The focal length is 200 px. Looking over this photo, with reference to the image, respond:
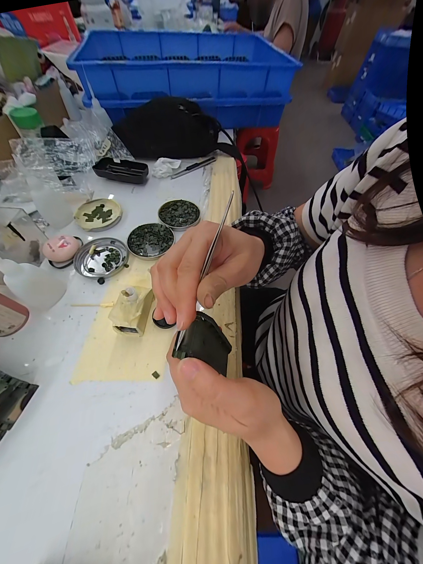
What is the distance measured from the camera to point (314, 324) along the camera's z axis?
212mm

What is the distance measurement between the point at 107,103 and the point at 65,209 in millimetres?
338

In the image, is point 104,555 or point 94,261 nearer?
point 104,555

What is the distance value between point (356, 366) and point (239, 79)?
0.666 m

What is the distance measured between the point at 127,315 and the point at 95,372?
78 millimetres

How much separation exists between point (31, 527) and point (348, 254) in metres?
0.384

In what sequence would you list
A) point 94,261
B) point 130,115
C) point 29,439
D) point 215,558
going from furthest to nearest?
point 130,115 > point 94,261 > point 29,439 > point 215,558

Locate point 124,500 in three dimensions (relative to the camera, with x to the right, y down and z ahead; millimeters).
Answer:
(-81, 204, 184)

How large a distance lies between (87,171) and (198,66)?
35.6 centimetres

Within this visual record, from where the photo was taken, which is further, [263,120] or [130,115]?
[263,120]

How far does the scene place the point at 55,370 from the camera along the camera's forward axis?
237mm

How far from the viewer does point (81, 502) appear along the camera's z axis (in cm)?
18.1

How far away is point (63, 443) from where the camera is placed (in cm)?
20.2

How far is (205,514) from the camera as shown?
175 millimetres

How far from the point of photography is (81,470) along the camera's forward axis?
192 millimetres

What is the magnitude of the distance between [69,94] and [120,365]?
0.767 metres

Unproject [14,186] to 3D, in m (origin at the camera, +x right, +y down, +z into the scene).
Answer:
(-0.399, -0.193, 0.398)

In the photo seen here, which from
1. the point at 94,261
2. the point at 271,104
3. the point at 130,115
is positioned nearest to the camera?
the point at 94,261

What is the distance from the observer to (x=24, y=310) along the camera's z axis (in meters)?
0.263

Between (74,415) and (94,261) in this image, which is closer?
(74,415)

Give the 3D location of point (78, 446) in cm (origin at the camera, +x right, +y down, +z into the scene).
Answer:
(-13.6, 16.8, 20.1)

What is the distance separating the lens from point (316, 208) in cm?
28.6

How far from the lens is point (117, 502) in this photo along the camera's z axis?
183 millimetres
